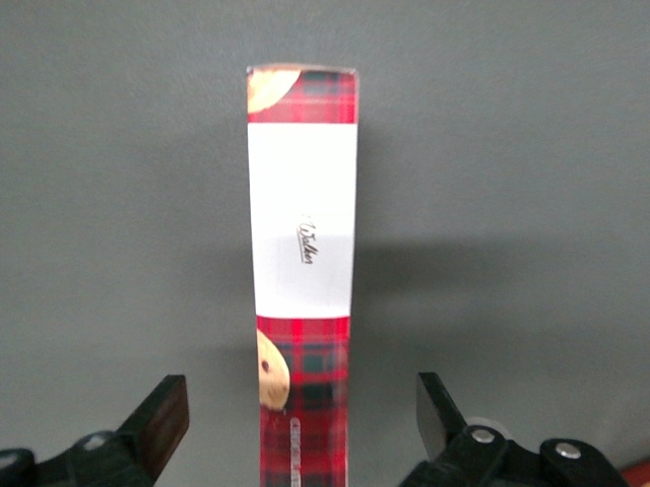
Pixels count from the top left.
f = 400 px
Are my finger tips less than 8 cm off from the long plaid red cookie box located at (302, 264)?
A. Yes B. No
A.
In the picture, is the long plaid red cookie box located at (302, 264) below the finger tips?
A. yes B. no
B.
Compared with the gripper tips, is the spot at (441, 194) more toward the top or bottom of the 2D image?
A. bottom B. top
B.
